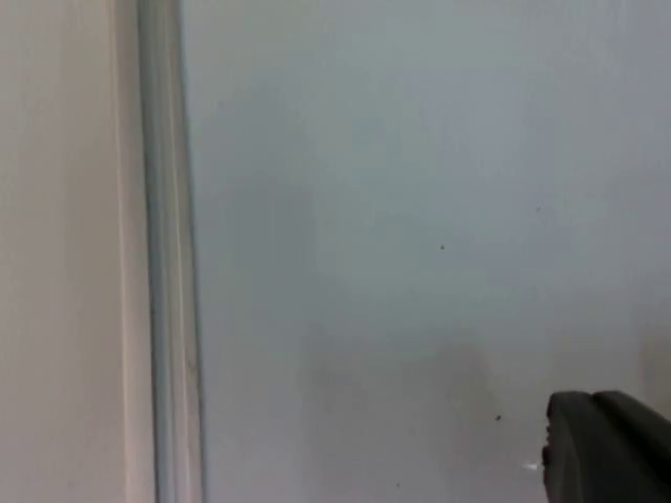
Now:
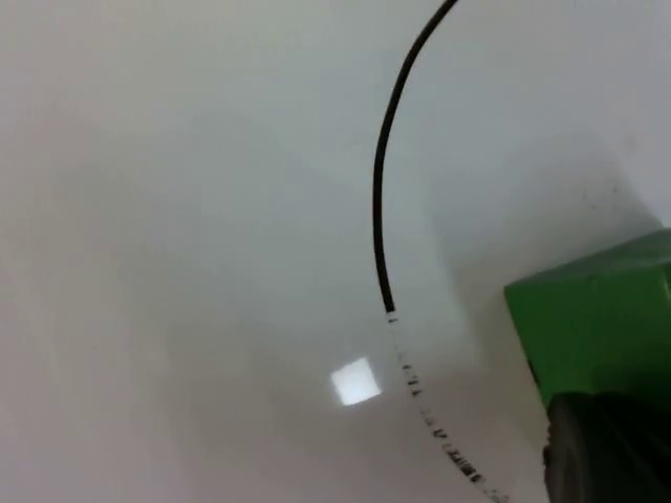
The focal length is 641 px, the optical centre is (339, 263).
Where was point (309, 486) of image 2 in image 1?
out of view
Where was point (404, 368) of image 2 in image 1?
out of view
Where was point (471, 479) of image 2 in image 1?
out of view
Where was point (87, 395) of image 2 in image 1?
out of view
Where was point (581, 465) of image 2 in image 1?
on the gripper
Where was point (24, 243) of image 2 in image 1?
out of view
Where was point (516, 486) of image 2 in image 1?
out of view
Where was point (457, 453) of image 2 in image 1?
out of view
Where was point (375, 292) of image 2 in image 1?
out of view
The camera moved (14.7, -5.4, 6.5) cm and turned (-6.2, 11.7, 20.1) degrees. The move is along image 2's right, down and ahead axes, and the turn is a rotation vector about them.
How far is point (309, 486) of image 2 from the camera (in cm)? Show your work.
In image 1: out of view, so can't triangulate
Depth ≈ 13.6 cm
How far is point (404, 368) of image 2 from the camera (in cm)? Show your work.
In image 1: out of view, so can't triangulate
Depth ≈ 14.4 cm
